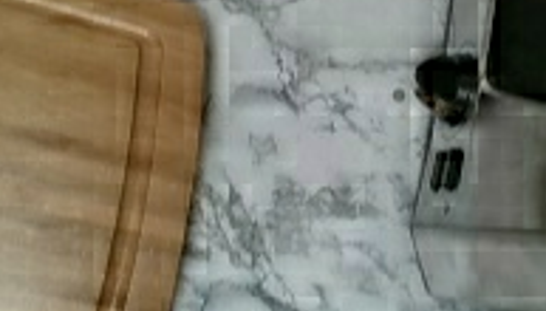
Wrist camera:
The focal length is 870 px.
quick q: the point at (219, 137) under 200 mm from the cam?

no

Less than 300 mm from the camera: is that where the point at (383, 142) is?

no

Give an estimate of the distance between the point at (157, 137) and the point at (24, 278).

70 mm

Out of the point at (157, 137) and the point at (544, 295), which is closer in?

the point at (544, 295)

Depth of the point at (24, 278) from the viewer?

335 mm

